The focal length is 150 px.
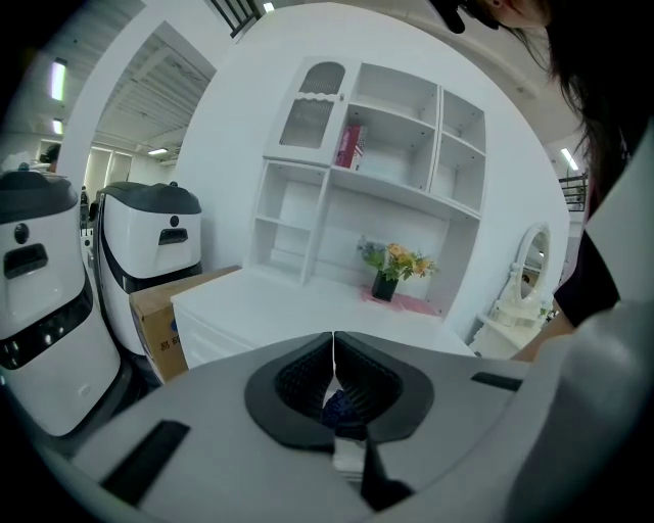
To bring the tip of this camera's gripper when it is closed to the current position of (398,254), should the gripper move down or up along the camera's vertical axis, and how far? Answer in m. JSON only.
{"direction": "up", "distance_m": 0.074}

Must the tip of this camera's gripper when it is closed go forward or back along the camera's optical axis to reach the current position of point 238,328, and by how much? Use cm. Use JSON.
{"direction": "forward", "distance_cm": 21.7}

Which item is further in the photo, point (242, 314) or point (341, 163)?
point (341, 163)

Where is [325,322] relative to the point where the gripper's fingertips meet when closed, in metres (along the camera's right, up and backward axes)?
(-0.020, -0.141, -0.351)

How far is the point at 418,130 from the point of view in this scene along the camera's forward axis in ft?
1.713

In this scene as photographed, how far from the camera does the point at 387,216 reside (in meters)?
0.792

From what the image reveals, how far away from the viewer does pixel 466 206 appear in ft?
1.702

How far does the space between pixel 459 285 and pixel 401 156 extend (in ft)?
2.429

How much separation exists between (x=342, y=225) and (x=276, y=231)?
1.281 ft

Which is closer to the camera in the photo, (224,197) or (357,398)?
(357,398)

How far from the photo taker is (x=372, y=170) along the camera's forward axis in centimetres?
75.6

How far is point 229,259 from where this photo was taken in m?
0.946

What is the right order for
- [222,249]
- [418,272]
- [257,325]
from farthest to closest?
[222,249] → [418,272] → [257,325]

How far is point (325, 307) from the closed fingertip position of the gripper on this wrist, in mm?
451

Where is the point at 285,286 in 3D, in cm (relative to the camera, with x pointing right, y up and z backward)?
(-18.2, -11.0, -62.5)

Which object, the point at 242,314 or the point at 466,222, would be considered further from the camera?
the point at 466,222

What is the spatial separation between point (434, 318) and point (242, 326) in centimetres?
80.5

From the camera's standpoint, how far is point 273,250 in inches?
35.02

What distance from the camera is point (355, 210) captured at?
0.806 m

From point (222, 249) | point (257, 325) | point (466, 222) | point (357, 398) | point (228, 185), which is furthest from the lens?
point (222, 249)

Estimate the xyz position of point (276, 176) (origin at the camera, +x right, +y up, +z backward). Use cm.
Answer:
(-25.8, 41.3, -67.9)

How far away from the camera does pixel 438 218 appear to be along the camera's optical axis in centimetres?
75.9

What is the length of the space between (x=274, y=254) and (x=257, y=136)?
0.782 m

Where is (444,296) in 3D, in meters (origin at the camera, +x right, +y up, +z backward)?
(0.593, -0.189, -0.679)

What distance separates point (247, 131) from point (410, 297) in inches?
58.34

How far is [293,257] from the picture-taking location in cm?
88.3

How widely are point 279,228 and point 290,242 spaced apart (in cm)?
10.9
